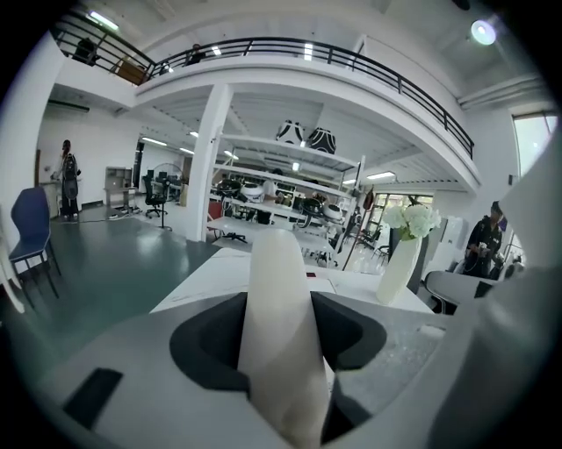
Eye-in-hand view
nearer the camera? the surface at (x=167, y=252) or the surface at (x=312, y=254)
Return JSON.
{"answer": "surface at (x=167, y=252)"}
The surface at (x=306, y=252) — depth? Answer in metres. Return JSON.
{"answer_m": 2.76}
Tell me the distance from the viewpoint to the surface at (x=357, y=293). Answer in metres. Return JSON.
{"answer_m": 0.32}
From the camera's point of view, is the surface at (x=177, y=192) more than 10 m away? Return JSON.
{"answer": false}
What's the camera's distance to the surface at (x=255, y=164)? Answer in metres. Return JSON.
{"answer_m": 6.18}
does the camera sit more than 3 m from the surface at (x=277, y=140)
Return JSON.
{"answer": false}
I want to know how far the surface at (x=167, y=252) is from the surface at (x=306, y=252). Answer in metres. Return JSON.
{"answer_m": 2.46}
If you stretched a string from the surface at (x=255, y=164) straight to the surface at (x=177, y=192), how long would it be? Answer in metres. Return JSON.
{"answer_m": 3.95}
